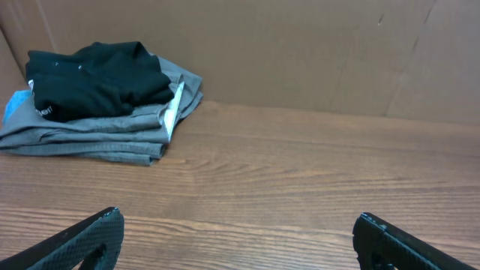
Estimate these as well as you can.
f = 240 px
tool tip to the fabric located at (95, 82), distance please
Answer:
39.6 cm
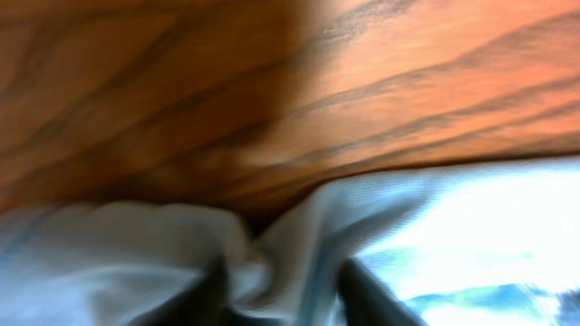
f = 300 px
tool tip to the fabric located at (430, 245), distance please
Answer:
4.9 cm
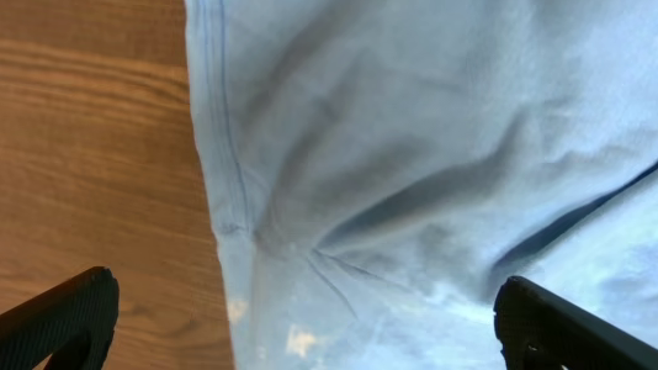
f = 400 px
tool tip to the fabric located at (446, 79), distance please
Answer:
11.6 cm
